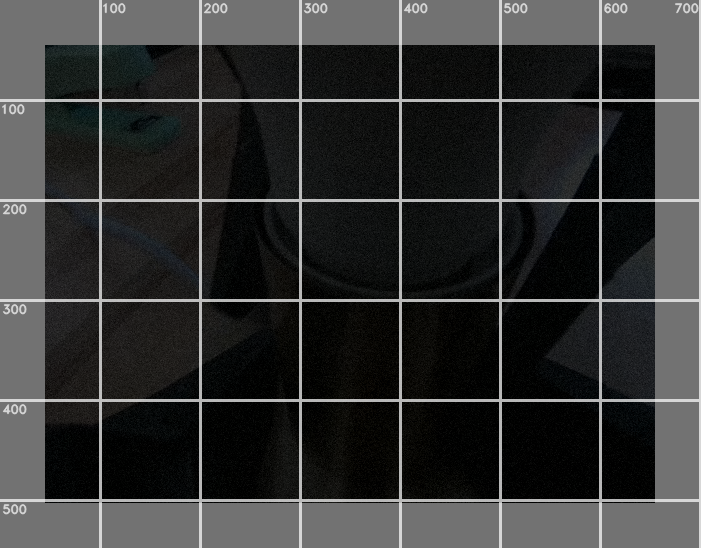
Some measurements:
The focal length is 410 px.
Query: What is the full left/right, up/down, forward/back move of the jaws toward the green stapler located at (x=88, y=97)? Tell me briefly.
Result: Move 15.1 cm left, 7.3 cm up and 16.4 cm forward.
